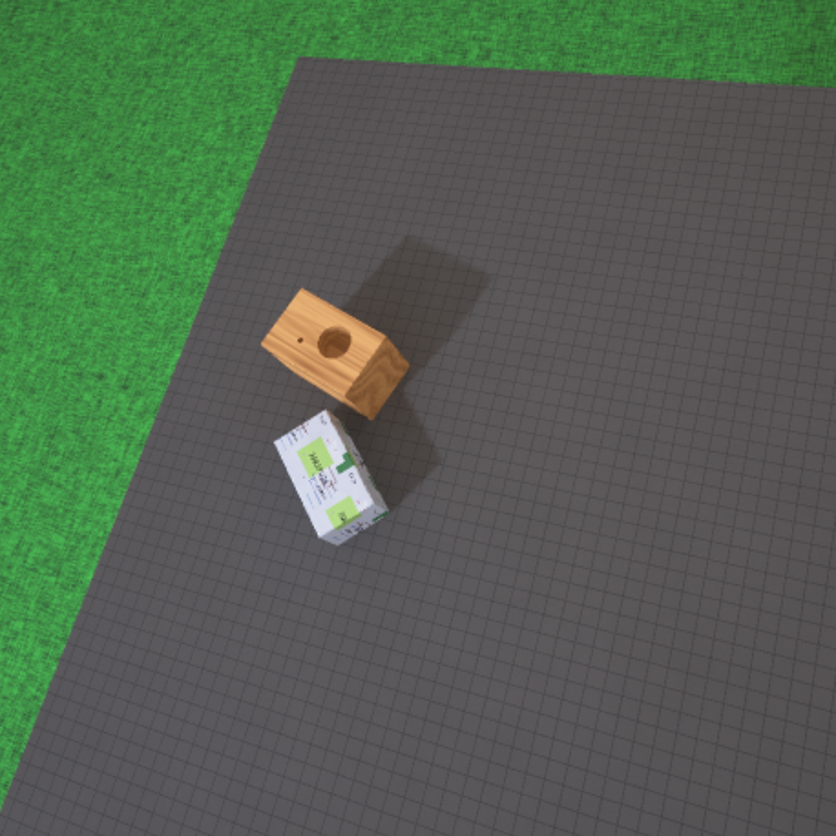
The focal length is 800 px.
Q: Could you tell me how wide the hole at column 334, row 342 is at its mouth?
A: about 0.027 m
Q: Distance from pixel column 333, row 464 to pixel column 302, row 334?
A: about 0.101 m
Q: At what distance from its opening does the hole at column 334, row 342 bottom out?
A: about 0.018 m
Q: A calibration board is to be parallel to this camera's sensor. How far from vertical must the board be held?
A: about 65 degrees
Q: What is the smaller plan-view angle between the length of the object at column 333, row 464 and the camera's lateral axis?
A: about 62 degrees
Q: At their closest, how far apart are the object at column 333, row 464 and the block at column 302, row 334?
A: about 0.014 m
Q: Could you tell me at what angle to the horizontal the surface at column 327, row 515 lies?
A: about 0 degrees
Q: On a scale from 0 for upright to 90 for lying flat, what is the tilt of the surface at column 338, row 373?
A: about 90 degrees
